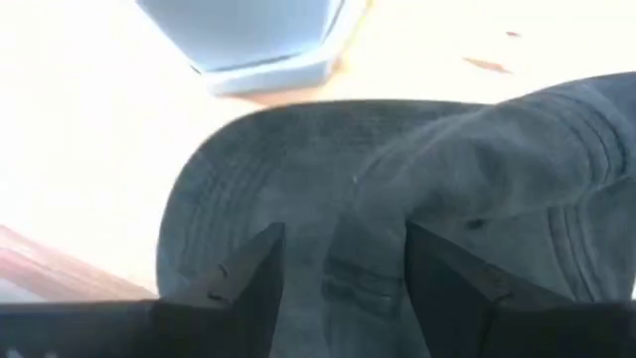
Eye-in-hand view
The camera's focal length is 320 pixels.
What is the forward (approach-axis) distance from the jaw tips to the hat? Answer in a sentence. For the fingertips to be even with the hat, the arm must advance 0.026 meters.
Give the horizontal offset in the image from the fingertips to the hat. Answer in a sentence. The side-to-side move that centers the gripper on the hat is 0.067 meters to the right.
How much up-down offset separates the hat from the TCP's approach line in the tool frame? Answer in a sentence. In the tool frame, the up-or-down offset from the tool line to the hat is 0.013 meters up.
